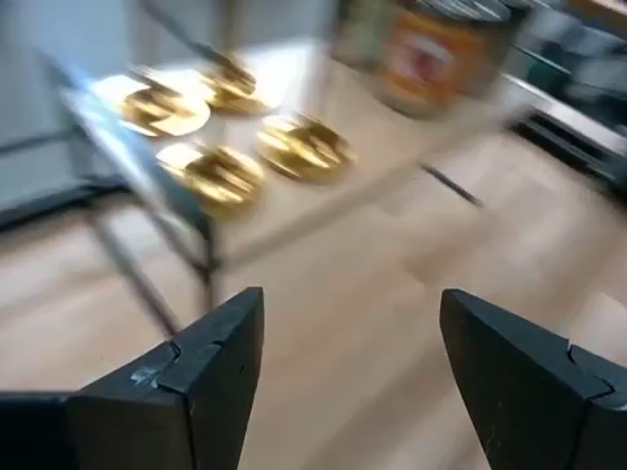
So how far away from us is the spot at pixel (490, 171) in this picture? Depth: 61.0 centimetres.
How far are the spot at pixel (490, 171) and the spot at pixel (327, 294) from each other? That's roughly 34.2 centimetres.
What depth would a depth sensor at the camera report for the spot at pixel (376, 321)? Depth: 40.8 centimetres.
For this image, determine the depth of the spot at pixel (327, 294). Roughly 42.0 centimetres from the viewpoint.
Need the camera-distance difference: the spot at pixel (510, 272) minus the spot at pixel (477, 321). 39.9 centimetres.
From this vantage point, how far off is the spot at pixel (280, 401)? About 34.2 centimetres from the camera.
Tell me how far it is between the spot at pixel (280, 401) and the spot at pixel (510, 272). Best guess: 30.3 centimetres.
